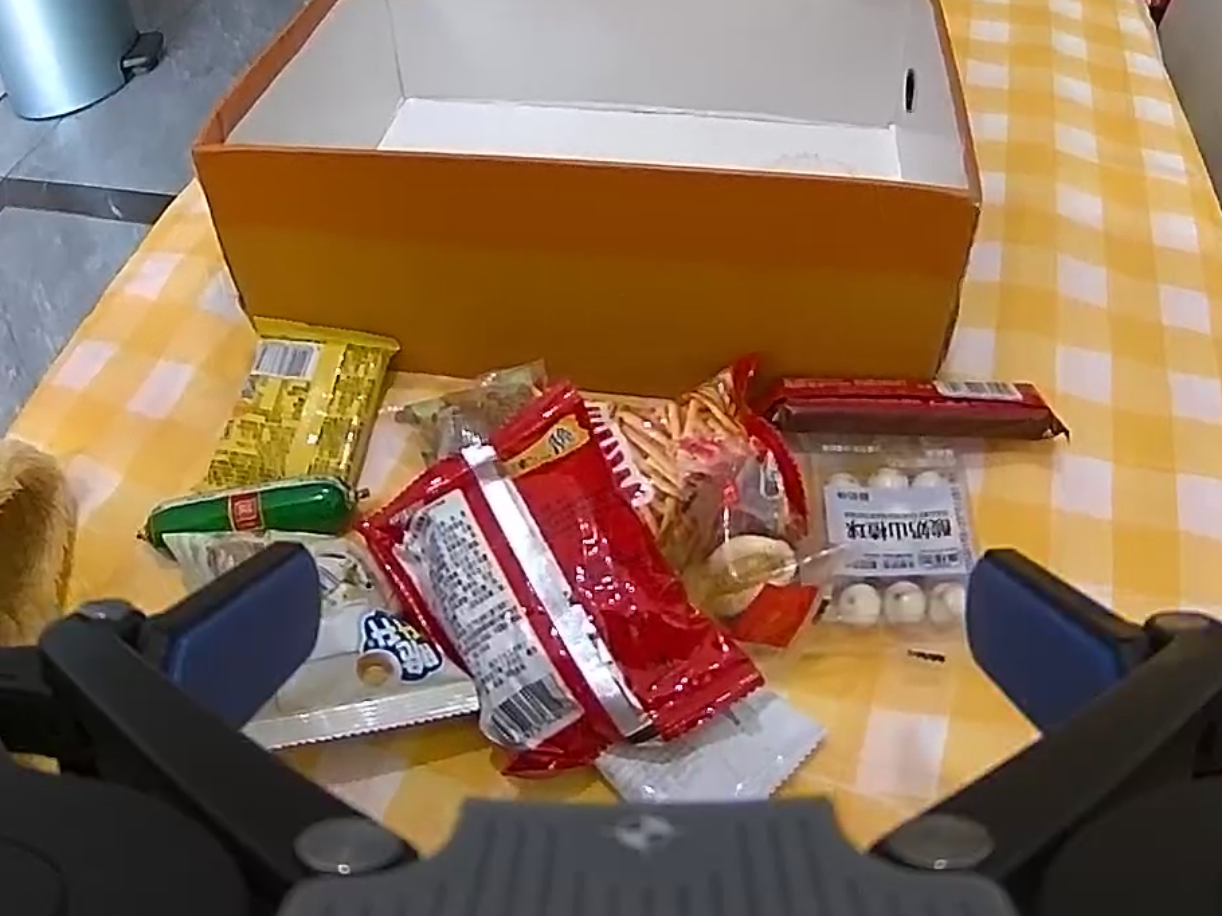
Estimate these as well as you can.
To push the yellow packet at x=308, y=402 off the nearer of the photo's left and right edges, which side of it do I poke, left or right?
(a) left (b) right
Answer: (b) right
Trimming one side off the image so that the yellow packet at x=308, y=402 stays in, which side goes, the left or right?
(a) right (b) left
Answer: (a) right
